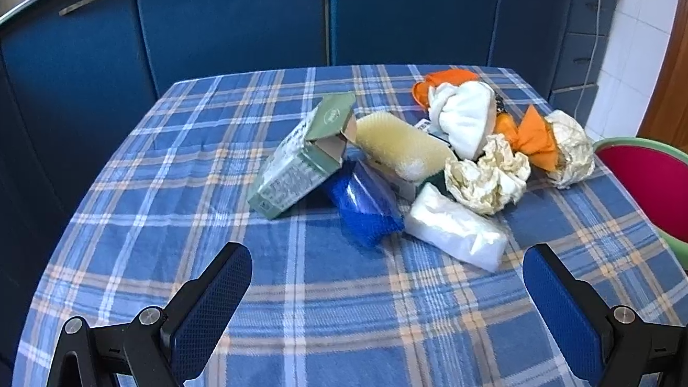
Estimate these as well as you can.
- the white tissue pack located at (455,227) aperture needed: 33 mm
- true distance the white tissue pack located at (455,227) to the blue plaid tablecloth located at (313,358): 120 mm
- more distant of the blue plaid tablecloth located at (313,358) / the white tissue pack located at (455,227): the white tissue pack
